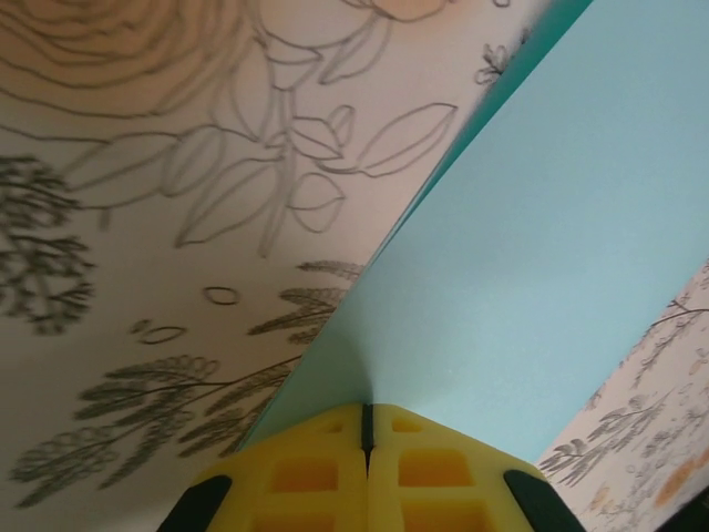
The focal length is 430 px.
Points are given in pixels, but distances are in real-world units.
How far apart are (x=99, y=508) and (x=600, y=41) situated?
0.125 m

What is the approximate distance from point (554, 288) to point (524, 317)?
11 millimetres

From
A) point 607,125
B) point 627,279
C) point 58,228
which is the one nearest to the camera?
point 58,228

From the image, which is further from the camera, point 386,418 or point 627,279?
point 627,279

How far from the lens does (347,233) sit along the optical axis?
7.4cm

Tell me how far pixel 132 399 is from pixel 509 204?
7.8 centimetres

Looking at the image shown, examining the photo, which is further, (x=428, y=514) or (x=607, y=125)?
(x=607, y=125)

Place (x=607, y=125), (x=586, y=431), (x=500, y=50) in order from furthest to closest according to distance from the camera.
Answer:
(x=586, y=431), (x=607, y=125), (x=500, y=50)

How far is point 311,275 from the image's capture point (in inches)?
2.89

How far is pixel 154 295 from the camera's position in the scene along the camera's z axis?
0.202 ft

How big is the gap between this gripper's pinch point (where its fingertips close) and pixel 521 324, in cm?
4.7

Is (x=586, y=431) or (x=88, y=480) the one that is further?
(x=586, y=431)

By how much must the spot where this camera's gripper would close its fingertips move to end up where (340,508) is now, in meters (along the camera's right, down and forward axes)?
(-0.004, -0.003, -0.037)

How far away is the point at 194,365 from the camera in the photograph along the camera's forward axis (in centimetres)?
6.9

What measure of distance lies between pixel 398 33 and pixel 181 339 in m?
0.057

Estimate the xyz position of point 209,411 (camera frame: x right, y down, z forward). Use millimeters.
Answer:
(-26, 25, 74)

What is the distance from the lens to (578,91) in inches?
3.41

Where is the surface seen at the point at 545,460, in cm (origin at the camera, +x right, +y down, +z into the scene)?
(6.7, 7.0, 15.4)

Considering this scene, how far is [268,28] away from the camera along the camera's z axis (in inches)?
2.17

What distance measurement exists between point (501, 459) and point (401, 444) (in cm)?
1.6

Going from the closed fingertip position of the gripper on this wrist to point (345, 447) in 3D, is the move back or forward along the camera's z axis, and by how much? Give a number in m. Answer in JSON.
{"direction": "back", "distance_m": 0.022}

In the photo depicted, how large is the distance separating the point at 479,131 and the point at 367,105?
0.024 metres

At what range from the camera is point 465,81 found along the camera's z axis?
0.240 ft

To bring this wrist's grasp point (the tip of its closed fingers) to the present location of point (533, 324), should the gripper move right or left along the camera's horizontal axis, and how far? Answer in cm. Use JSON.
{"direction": "right", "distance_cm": 4.4}

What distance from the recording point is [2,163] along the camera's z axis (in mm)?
47

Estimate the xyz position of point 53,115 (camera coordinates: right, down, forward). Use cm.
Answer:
(-3.4, -1.7, 4.8)

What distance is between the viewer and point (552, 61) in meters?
0.080
